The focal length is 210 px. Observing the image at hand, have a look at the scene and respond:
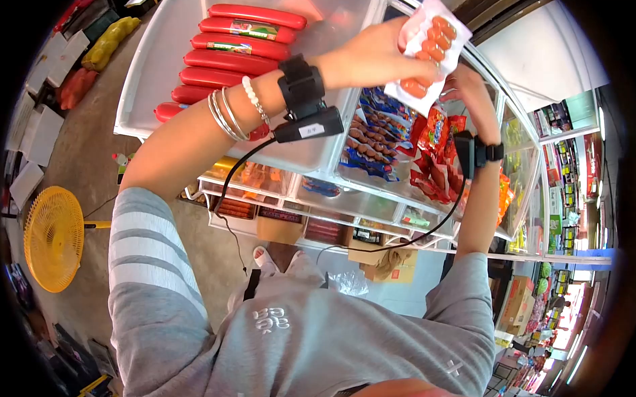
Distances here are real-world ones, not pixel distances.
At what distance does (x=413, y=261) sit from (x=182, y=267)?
137.7 cm

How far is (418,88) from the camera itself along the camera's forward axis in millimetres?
172

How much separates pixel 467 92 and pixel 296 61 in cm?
24.4

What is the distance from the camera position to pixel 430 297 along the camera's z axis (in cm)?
31.6

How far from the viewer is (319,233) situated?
96.0 centimetres

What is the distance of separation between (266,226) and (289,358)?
746 mm

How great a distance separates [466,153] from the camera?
0.234 meters

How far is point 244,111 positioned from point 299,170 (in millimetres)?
102

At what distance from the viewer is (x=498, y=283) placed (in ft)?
3.681

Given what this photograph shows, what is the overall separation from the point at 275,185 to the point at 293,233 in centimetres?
26.9

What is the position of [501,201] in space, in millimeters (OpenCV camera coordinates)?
(484, 2, 387)

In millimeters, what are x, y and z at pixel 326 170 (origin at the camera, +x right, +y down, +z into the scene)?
(10, -35, 252)

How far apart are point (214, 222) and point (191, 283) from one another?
79.1 cm

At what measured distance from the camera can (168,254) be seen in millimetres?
147

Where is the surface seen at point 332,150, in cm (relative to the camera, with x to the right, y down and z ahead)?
(1.7, -5.8, 24.3)

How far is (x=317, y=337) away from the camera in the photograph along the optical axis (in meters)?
0.218

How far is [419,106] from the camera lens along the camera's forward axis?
191 mm

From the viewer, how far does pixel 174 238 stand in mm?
167
